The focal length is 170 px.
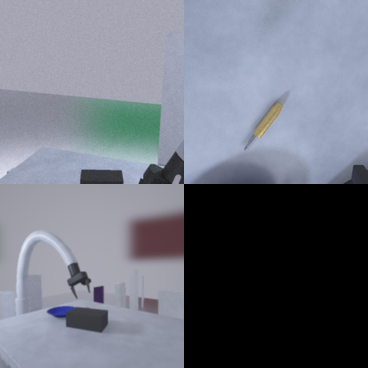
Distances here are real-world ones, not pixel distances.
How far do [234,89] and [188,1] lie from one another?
66mm

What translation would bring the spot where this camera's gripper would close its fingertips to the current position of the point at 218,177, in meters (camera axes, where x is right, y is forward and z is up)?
(-0.049, 0.077, -0.039)

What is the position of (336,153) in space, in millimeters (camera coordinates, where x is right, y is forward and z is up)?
(84, 235, -84)

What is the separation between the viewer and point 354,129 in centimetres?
23.0

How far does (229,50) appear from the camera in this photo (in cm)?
13.0

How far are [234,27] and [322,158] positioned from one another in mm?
190

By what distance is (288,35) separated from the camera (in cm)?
14.3

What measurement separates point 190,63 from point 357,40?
15.5 cm

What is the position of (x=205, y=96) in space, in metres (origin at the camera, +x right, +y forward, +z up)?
(-0.054, 0.135, -0.003)

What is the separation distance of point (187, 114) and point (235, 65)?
0.170ft

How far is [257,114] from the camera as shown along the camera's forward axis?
160 mm

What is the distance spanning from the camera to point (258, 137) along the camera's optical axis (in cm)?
15.8

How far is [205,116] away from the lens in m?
0.141

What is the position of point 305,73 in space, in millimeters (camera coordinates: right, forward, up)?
(28, 164, 18)

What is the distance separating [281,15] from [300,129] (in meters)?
0.117

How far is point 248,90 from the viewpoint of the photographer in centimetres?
14.8

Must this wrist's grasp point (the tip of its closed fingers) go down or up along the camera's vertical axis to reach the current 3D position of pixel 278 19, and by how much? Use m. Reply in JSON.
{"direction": "up", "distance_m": 0.098}

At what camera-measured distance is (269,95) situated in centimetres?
15.7

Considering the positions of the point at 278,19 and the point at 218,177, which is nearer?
the point at 278,19

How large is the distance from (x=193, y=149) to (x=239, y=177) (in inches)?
2.38

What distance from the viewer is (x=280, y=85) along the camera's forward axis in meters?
0.158
